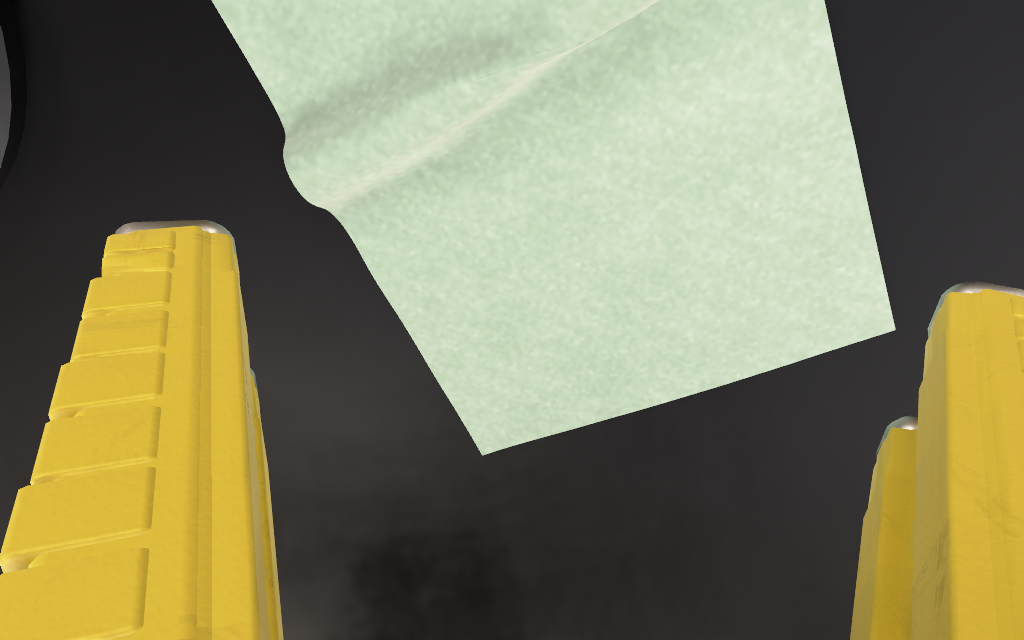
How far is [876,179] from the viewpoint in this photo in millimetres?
236

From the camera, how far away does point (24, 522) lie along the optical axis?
7.5cm

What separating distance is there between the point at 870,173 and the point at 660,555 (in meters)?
0.182

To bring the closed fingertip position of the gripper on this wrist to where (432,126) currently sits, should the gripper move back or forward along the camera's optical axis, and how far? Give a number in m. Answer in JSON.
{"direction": "forward", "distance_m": 0.074}

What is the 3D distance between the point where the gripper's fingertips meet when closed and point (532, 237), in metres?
0.112

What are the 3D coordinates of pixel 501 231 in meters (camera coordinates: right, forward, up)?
(-0.003, 0.253, 0.029)

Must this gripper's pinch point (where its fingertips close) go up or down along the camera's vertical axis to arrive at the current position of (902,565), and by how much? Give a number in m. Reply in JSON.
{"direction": "down", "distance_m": 0.032}

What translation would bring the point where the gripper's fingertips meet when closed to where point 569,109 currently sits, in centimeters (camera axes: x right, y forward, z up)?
(0.5, 8.4, 6.9)

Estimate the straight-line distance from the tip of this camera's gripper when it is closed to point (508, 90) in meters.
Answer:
0.101

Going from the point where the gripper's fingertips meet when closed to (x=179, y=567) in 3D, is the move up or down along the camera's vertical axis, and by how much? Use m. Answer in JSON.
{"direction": "down", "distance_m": 0.018}

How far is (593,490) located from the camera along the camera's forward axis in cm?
31.5

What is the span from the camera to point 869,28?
21.3 centimetres

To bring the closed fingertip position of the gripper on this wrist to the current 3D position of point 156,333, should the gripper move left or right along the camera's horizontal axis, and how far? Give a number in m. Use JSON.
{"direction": "left", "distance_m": 0.059}

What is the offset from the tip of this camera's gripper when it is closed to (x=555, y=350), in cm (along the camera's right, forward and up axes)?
(0.4, 13.1, -0.5)

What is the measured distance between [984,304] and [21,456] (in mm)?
354

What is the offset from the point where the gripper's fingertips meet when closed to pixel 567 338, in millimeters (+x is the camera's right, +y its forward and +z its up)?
(8, 128, -1)

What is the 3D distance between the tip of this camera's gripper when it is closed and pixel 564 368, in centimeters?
13.6

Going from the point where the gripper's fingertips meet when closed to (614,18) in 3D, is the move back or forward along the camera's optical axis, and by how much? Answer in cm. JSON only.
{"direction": "forward", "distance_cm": 5.4}

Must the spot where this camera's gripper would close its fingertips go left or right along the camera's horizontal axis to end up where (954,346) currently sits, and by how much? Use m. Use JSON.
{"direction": "right", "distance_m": 0.054}

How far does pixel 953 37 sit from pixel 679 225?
9.1cm
